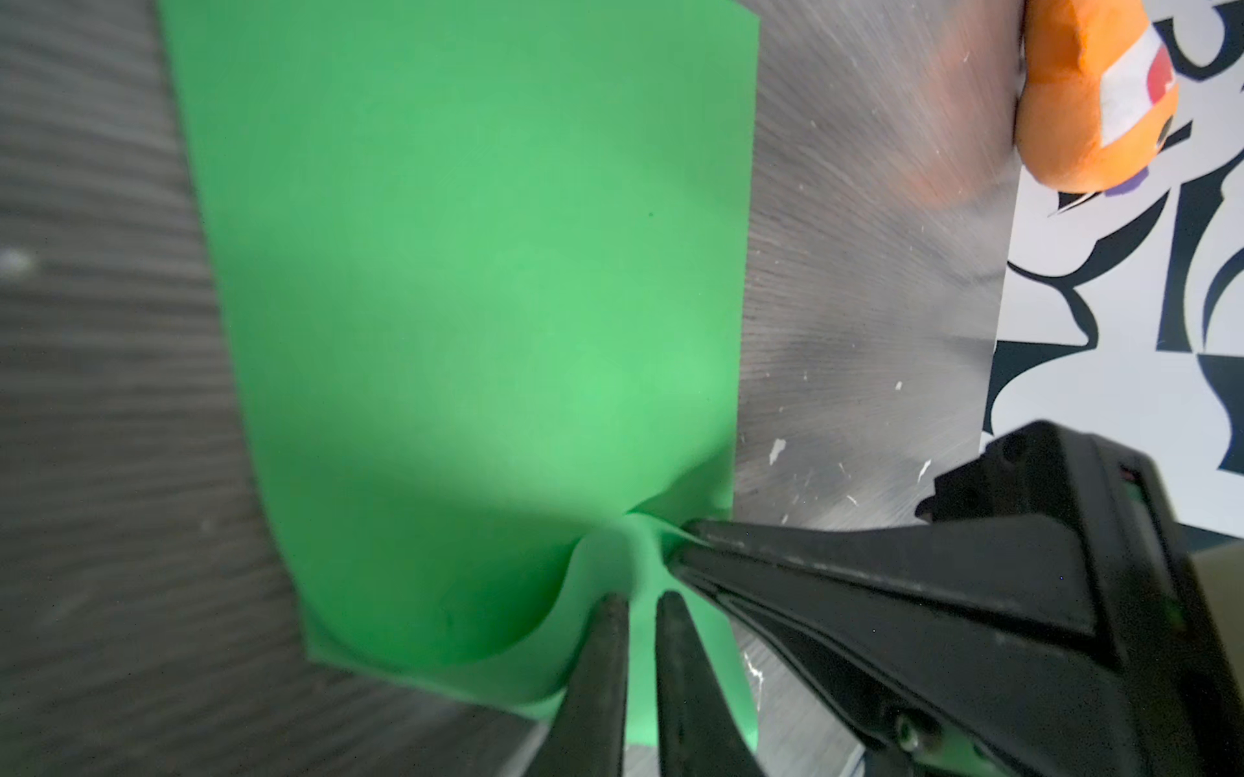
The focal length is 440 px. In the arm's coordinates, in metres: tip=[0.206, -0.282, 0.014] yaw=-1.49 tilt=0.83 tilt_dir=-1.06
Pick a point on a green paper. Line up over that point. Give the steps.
Green paper: pixel (473, 173)
Where the gripper would land: (618, 614)
Gap right in the image ≈ -0.030 m
Gap up in the image ≈ 0.081 m
Image right, in the arm's axes = (cos(yaw), sin(yaw)) = (cos(-1.49), sin(-1.49)) = (0.081, -0.997)
Image up, in the arm's axes = (-sin(yaw), cos(yaw)) = (0.997, 0.081)
Move = gap right × image right + gap up × image up = -0.030 × (0.081, -0.997) + 0.081 × (0.997, 0.081) = (0.078, 0.036) m
New position = tip + move = (0.206, -0.282) + (0.078, 0.036) = (0.284, -0.246) m
Distance to move = √(0.078² + 0.036²) = 0.086 m
Lined up to begin with (within 0.02 m)? 0.086 ≥ 0.02, so no
